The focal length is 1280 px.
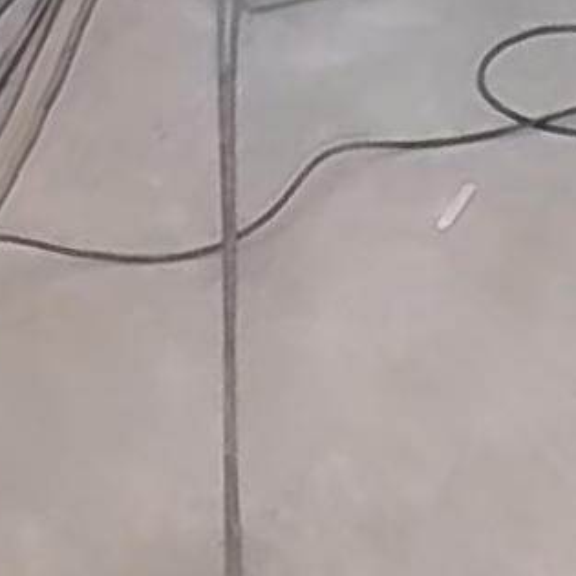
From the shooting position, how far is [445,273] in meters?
1.044

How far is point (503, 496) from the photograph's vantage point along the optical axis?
849 millimetres

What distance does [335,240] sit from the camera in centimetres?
107.6

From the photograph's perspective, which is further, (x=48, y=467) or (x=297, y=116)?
(x=297, y=116)

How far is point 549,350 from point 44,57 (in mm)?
762

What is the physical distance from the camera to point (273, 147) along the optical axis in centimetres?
119.1

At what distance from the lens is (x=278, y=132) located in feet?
3.971

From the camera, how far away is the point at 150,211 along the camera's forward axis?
3.966 ft

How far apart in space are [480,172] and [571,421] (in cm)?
33.5

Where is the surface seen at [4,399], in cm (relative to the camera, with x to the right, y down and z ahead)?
(-22.1, 8.7, 98.6)

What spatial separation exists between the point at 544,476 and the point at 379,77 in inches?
23.00

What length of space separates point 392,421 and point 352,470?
0.174 feet

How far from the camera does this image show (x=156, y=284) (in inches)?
43.41

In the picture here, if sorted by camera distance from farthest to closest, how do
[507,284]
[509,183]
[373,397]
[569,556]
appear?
[509,183]
[507,284]
[373,397]
[569,556]

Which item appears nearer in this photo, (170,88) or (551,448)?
(551,448)

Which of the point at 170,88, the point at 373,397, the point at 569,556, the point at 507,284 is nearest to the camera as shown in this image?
the point at 569,556

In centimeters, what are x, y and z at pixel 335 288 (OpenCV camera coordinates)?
(3.8, 0.0, 102.1)

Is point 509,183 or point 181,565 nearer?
point 181,565

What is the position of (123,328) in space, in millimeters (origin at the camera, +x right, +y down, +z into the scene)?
(-135, 33, 1049)

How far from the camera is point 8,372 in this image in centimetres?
101.5

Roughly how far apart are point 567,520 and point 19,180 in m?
0.675

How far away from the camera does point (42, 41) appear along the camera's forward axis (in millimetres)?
1505

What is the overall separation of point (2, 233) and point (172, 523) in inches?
17.34
